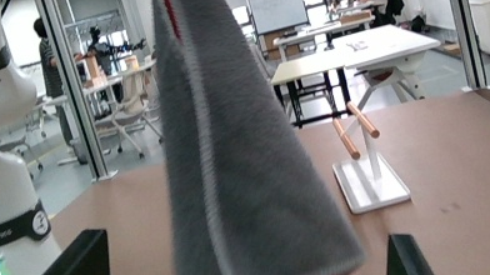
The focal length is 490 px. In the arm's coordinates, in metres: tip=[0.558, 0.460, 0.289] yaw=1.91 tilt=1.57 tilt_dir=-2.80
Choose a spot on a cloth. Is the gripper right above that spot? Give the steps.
Cloth: pixel (265, 243)
Where the gripper would land: below the picture
Offset right in the picture: about -0.006 m
Offset up in the picture: about 0.059 m
Picture right, in the arm's axes = (cos(yaw), sin(yaw)) = (cos(1.91), sin(1.91)) = (-0.333, 0.943)
Picture up, in the arm's axes = (-sin(yaw), cos(yaw)) = (-0.943, -0.333)
Move = offset right * picture right + offset up * picture up = -0.006 * (-0.333, 0.943) + 0.059 * (-0.943, -0.333) = (-0.054, -0.025) m
Goal = tip + move = (0.558, 0.460) + (-0.054, -0.025) = (0.504, 0.435) m
Length of the move = sqrt((-0.054)^2 + (-0.025)^2) = 0.060 m
Lined up (within 0.02 m)? 0.060 >= 0.02, so no
